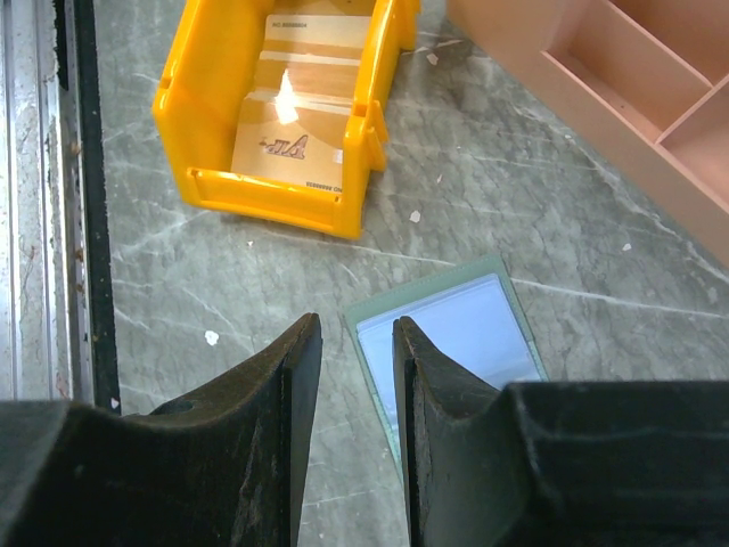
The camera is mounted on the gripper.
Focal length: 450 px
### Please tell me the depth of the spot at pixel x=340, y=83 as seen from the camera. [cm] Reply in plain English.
Its depth is about 30cm.

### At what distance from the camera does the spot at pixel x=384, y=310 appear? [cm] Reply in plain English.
That's 29cm.

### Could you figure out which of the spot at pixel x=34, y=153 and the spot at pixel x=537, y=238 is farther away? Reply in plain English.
The spot at pixel x=34, y=153, it's more distant.

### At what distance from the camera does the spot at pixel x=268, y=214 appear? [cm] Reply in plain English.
Roughly 28cm from the viewpoint.

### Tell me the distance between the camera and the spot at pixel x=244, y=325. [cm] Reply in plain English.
The camera is 30cm from the spot at pixel x=244, y=325.

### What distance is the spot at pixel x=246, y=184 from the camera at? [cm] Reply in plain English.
I'd estimate 26cm.

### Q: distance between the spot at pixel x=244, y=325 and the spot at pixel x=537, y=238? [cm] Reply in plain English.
Roughly 20cm.

